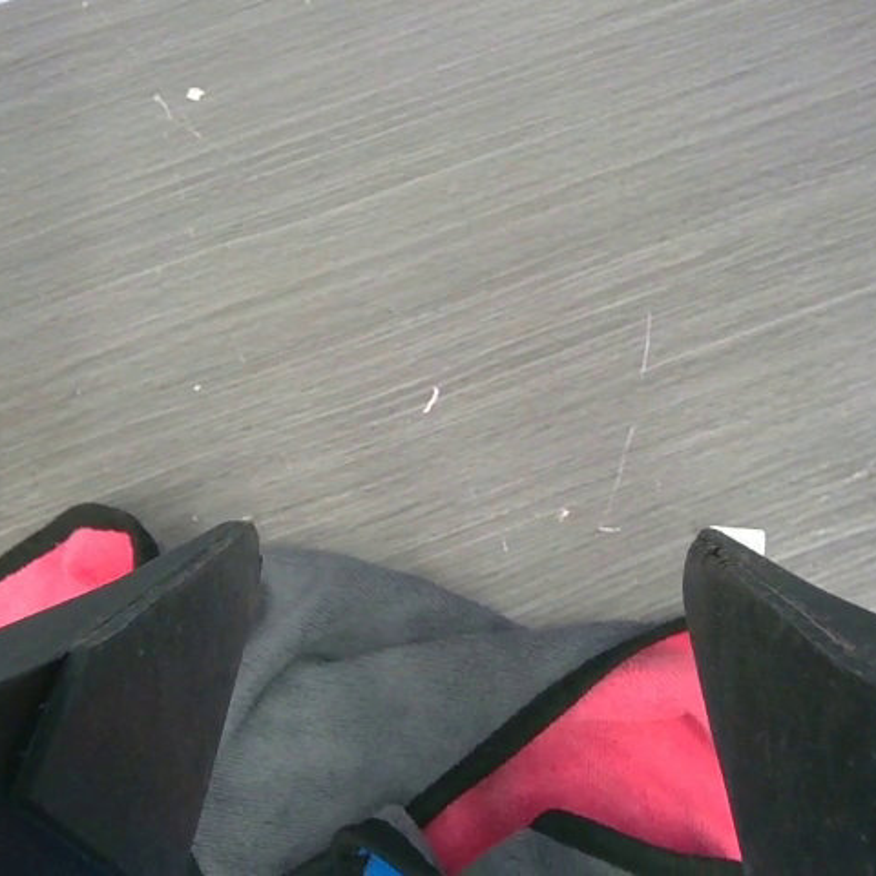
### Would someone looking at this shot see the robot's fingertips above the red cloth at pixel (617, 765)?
yes

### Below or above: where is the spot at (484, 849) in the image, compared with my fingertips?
below

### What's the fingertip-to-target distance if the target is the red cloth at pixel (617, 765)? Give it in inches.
6.0

